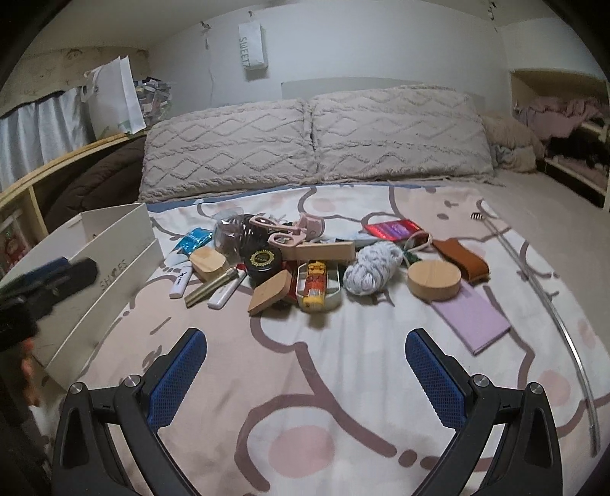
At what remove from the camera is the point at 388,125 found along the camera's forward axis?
0.648m

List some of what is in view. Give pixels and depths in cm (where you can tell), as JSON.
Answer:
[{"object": "wooden shelf", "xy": [23, 190]}, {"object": "round wooden lid", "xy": [433, 279], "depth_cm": 23.4}, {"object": "thin metal rod", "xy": [549, 297]}, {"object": "lilac notebook", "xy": [471, 314], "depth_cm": 20.1}, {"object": "yarn ball", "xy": [371, 267], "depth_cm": 24.4}]

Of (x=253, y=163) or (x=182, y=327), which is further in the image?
(x=253, y=163)

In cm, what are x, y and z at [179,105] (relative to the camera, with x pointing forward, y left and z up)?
(102.6, 76.1, 94.7)

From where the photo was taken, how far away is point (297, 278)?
0.887ft

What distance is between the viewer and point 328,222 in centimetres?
40.6

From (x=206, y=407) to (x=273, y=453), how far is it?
0.070 m

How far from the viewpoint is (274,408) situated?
0.157 m

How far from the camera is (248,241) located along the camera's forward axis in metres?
0.309

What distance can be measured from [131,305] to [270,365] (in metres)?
0.248

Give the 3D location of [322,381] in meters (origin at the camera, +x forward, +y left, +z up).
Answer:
(0.175, -0.013, -0.097)

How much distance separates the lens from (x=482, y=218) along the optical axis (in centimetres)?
36.5

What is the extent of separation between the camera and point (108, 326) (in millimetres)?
241

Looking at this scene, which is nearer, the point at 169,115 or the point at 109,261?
the point at 109,261

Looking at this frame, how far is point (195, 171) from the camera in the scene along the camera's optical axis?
677mm

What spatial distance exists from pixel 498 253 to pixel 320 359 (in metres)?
0.314

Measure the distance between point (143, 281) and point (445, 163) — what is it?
857 millimetres
